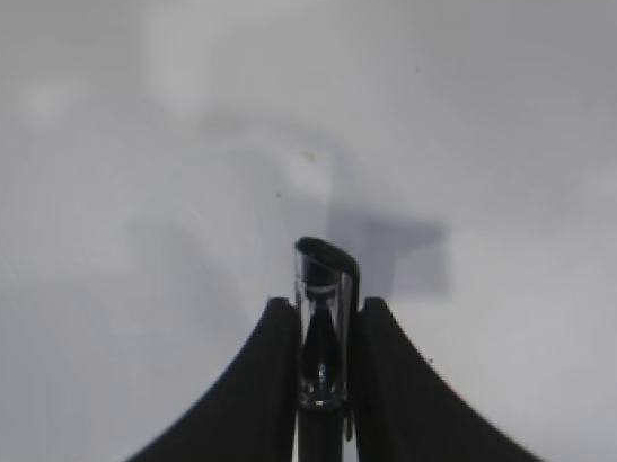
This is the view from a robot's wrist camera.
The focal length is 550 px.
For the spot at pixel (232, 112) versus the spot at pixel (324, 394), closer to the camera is the spot at pixel (324, 394).
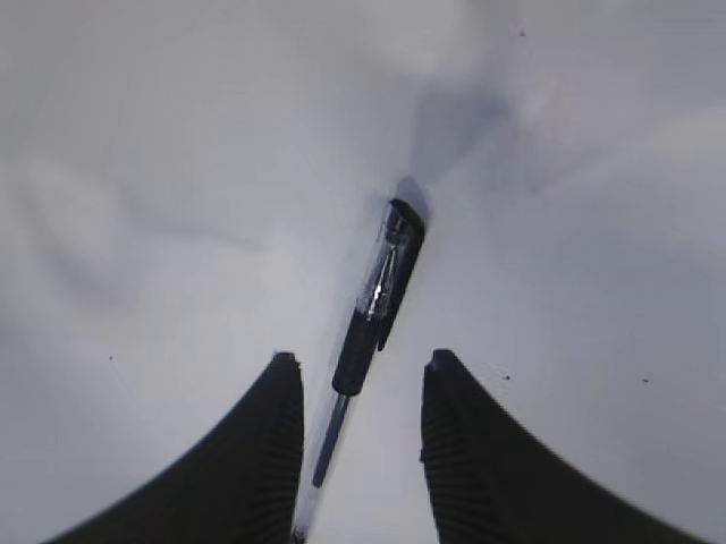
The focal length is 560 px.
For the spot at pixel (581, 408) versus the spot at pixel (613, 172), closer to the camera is the spot at pixel (613, 172).
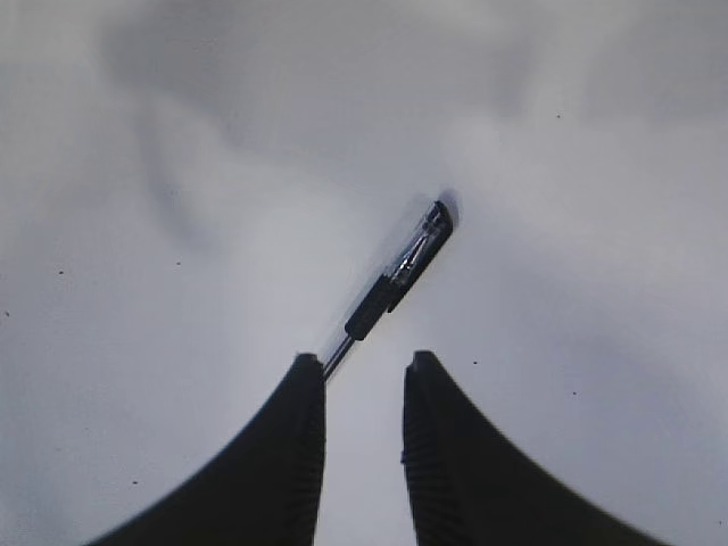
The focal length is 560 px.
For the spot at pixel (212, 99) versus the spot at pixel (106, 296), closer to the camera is the spot at pixel (212, 99).
